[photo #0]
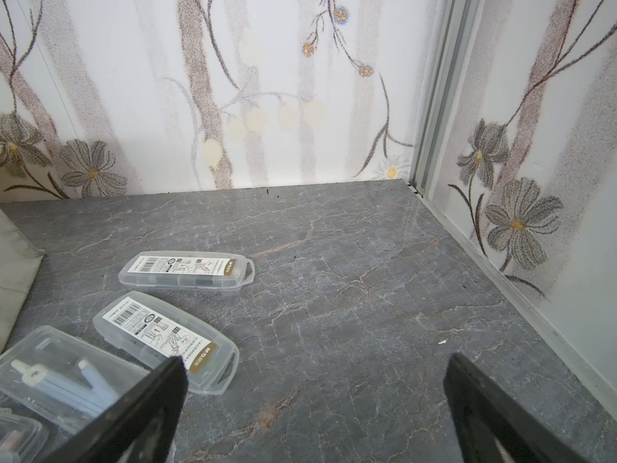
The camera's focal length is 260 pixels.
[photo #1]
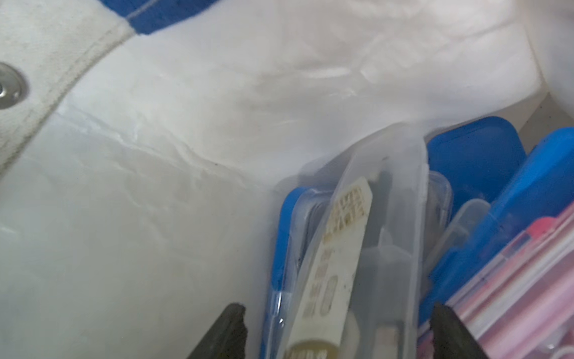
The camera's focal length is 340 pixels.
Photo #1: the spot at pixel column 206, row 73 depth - 3.8 inches.
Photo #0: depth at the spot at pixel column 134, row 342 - 8.6 inches.
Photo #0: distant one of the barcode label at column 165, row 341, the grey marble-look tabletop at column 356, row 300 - The grey marble-look tabletop.
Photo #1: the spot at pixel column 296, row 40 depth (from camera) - 3.1 inches.
